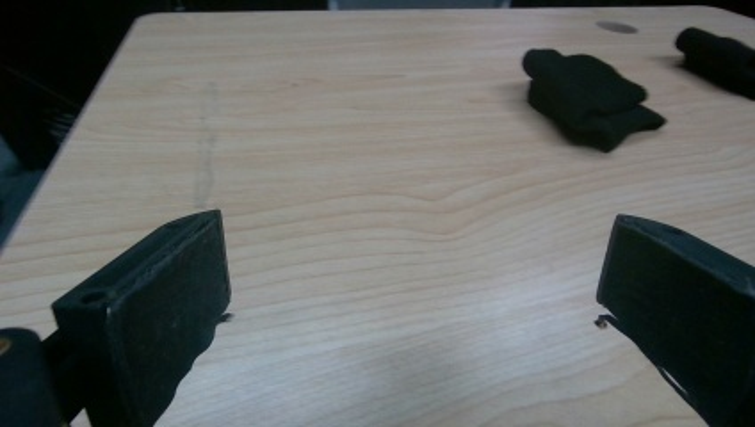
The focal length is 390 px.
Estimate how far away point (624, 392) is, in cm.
13.7
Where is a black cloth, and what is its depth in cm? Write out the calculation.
Pixel: (583, 93)
Edges: (524, 59), (632, 131)
Apparent span = √((632 - 524)² + (131 - 59)²) = 130 px
Real span ≈ 9.1 cm
Depth = focal length · real span / apparent span = 390 · 9.1 / 130 = 27.3 cm
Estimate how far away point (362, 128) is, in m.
0.261
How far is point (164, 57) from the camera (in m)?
0.333
